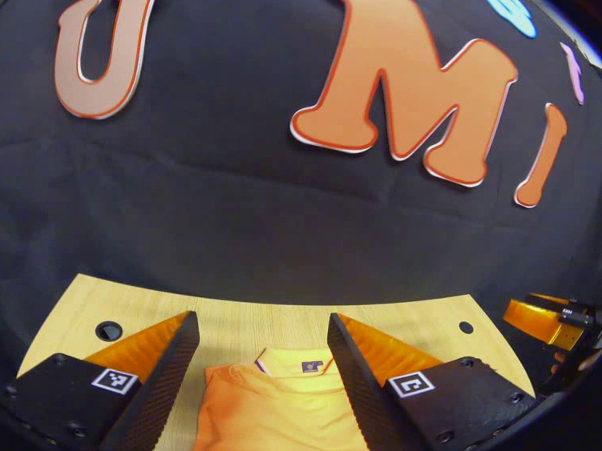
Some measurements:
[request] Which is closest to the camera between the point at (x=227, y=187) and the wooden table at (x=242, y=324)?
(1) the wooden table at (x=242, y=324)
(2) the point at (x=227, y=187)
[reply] 2
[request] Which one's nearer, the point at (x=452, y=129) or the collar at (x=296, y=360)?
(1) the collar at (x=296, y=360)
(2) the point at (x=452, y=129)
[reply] 2
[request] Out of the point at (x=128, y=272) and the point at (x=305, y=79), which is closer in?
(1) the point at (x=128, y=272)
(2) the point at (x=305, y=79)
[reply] 2
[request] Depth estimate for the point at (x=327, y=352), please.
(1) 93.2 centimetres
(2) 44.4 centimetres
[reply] 2
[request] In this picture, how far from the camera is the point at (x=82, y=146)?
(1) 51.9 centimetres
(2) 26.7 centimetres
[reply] 2
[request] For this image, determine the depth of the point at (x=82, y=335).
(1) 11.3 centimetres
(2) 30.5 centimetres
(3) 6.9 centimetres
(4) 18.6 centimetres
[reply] 2
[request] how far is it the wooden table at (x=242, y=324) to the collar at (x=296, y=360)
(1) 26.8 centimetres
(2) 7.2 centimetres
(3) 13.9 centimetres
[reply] 3
